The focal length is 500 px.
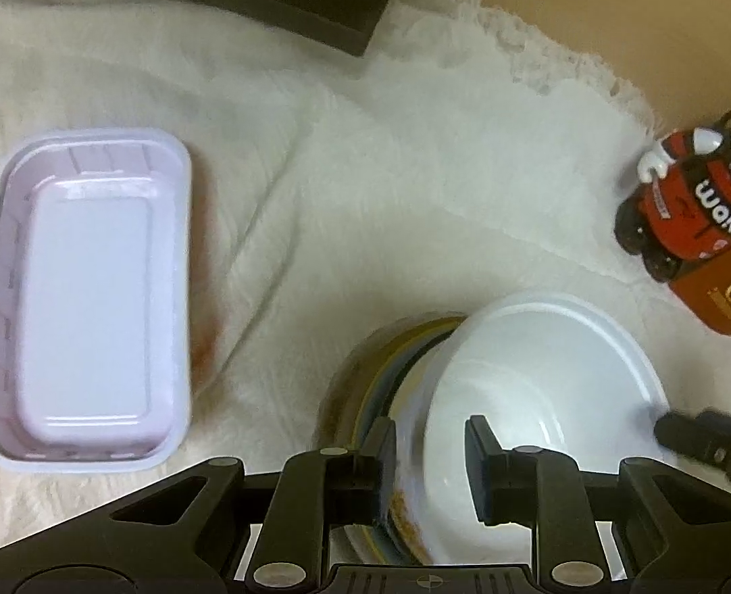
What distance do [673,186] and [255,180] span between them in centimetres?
35.8

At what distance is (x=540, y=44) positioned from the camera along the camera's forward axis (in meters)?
0.378

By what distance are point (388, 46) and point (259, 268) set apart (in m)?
0.204

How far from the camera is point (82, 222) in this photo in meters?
0.263

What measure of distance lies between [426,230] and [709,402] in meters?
0.345

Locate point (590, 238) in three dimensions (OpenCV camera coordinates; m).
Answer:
(0.210, -0.057, 0.441)

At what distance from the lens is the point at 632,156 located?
17.36 inches

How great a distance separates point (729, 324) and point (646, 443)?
0.377 meters

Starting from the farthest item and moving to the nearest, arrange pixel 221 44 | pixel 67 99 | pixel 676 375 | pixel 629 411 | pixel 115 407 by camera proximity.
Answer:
pixel 676 375 > pixel 221 44 > pixel 67 99 > pixel 115 407 > pixel 629 411

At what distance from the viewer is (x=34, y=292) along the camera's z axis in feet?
0.806

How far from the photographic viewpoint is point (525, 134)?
41.3cm

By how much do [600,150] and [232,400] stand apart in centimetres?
39.3

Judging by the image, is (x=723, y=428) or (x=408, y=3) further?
(x=408, y=3)

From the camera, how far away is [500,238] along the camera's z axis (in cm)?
40.6

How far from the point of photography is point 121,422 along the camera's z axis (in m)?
0.240

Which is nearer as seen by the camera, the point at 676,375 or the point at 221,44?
the point at 221,44

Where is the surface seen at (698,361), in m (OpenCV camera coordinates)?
(0.345, 0.067, 0.441)

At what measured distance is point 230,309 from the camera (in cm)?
28.7

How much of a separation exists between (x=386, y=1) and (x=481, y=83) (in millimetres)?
145

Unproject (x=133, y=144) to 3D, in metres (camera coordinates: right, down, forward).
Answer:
(-0.131, -0.084, 0.253)

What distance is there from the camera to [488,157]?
1.339 feet

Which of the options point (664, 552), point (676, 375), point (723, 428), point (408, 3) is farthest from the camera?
point (676, 375)

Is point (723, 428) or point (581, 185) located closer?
point (723, 428)
